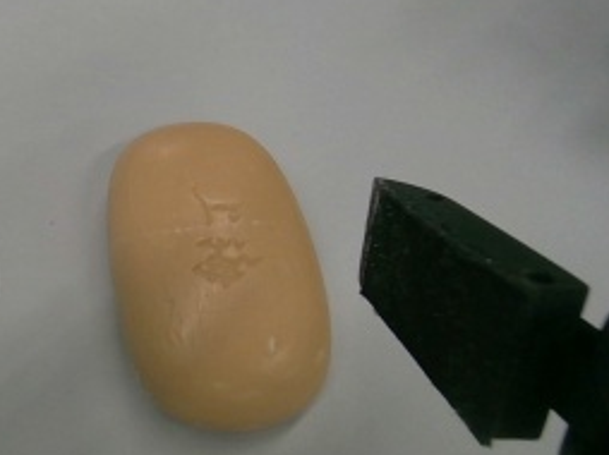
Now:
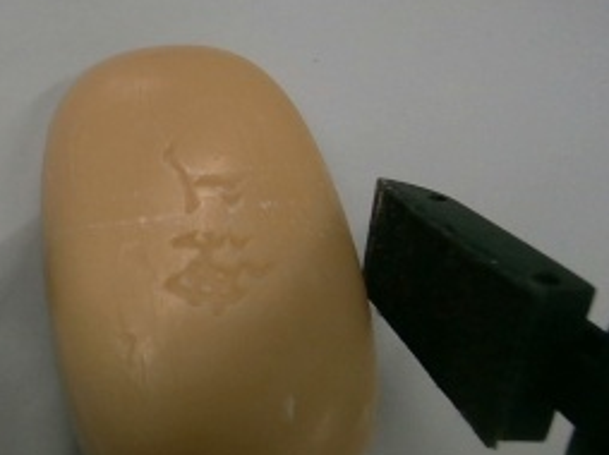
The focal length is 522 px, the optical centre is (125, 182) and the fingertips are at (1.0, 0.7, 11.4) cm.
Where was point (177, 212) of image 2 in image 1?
[200, 226]
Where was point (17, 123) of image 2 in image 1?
[82, 175]
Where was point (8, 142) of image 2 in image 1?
[76, 188]
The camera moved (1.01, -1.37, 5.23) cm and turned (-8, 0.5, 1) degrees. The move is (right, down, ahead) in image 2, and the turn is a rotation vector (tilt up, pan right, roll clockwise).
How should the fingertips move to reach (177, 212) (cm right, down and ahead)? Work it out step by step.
Match in image 1: (200, 226)
Lens distortion: small
Without the rotation = (200, 226) rotated by (8, -0.5, -1) degrees = (195, 152)
Parallax in y = 152 − 212 = -60 px
Pixels from centre = 152 − 182 = -30 px
Depth = (focal length × move down − pixels from centre × move ahead) ÷ parallax = (522 × (-1.37) − (-30) × 5.23) ÷ (-60) = (-715.14 − (-156.9)) ÷ (-60) = -558.24 ÷ (-60) = 9.3 cm
Right of the camera = (x − centre x) × depth ÷ focal length = (177 − 125) × 9.3 ÷ 522 = 0.9 cm
Down from the camera = (y − centre y) × depth ÷ focal length = (212 − 182) × 9.3 ÷ 522 = 0.5 cm
Offset = (right, down, depth) − fingertips = (0.9, 0.5, 9.3) − (1.0, 0.7, 11.4) = (-0.1, -0.2, -2.1) cm
Between the fingers? yes
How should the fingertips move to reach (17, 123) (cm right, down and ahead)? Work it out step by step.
Match in image 1: (82, 175)
Lens distortion: small
Without the rotation = (82, 175) rotated by (8, -0.5, -1) degrees = (76, 102)
Parallax in x = 76 − 17 = 59 px
Pixels from centre = 76 − 125 = -49 px
Depth = (focal length × move right − pixels from centre × move ahead) ÷ parallax = (522 × 1.01 − (-49) × 5.23) ÷ 59 = (527.22 − (-256.27)) ÷ 59 = 783.49 ÷ 59 = 13.3 cm
Right of the camera = (x − centre x) × depth ÷ focal length = (17 − 125) × 13.3 ÷ 522 = -2.8 cm
Down from the camera = (y − centre y) × depth ÷ focal length = (123 − 182) × 13.3 ÷ 522 = -1.5 cm
Offset = (right, down, depth) − fingertips = (-2.8, -1.5, 13.3) − (1.0, 0.7, 11.4) = (-3.8, -2.2, 1.9) cm
Between the fingers? no
